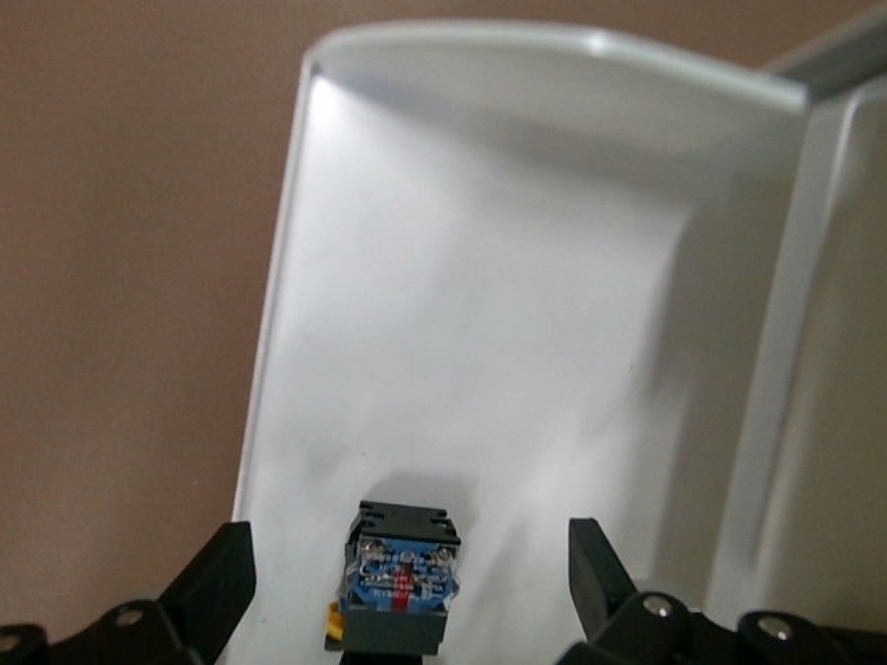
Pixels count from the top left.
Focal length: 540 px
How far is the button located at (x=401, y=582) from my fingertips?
2.1 centimetres

